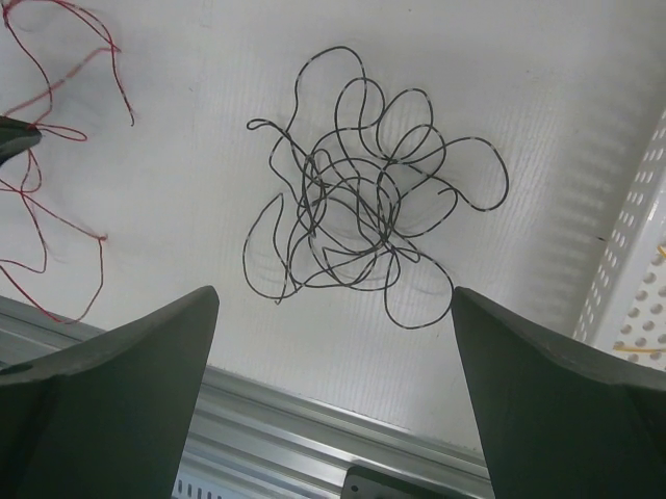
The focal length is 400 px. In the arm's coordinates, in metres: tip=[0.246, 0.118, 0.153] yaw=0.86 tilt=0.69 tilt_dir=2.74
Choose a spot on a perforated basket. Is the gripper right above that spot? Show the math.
Perforated basket: pixel (622, 317)
Where the gripper would land: (381, 233)
Gap right in the image ≈ 0.135 m
Gap up in the image ≈ -0.031 m
Image right, in the arm's axes = (cos(yaw), sin(yaw)) = (cos(0.86), sin(0.86)) = (0.652, 0.758)
Image up, in the arm's axes = (-sin(yaw), cos(yaw)) = (-0.758, 0.652)
Move = gap right · image right + gap up · image up = 0.135 · (0.652, 0.758) + (-0.031) · (-0.758, 0.652) = (0.112, 0.082) m
Goal = tip + move = (0.246, 0.118) + (0.112, 0.082) = (0.358, 0.200) m
Distance to move = √(0.112² + 0.082²) = 0.139 m
Lined up (within 0.02 m)? 0.139 ≥ 0.02, so no
